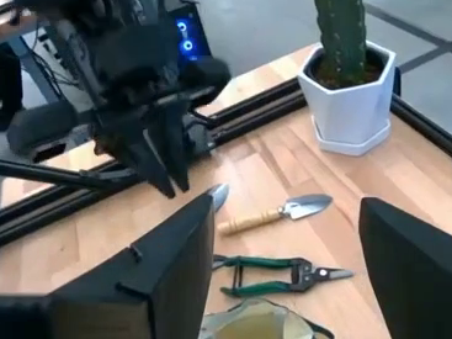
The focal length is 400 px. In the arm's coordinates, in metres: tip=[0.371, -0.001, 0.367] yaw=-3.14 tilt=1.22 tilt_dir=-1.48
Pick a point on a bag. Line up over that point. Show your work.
Bag: at (258, 338)
Going straight down, the gripper lands: below the image
Error right in the image ~ -0.075 m
Error up in the image ~ 0.088 m
Image right, in the arm's axes = (cos(yaw), sin(yaw)) = (cos(-3.14), sin(-3.14)) = (-1.000, -0.002)
Image up, in the arm's axes = (-sin(yaw), cos(yaw)) = (0.002, -1.000)
Move = error right * image right + error up * image up = -0.075 * (-1.000, -0.002) + 0.088 * (0.002, -1.000) = (0.075, -0.088) m
Goal = tip + move = (0.371, -0.001) + (0.075, -0.088) = (0.446, -0.089) m
Length of the move = sqrt(0.075**2 + (-0.088)**2) = 0.116 m
Already lined up (within 0.02 m)? 0.116 >= 0.02, so no
